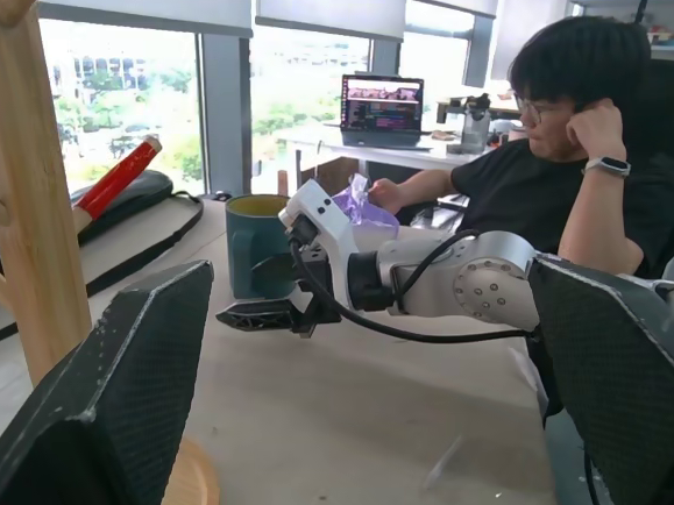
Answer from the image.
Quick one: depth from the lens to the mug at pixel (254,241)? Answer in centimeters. 42.3
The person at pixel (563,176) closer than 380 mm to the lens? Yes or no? no
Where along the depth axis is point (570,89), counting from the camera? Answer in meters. 0.783
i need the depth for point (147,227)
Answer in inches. 24.7
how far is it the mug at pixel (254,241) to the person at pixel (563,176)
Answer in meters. 0.753
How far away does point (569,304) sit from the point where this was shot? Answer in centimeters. 8.7
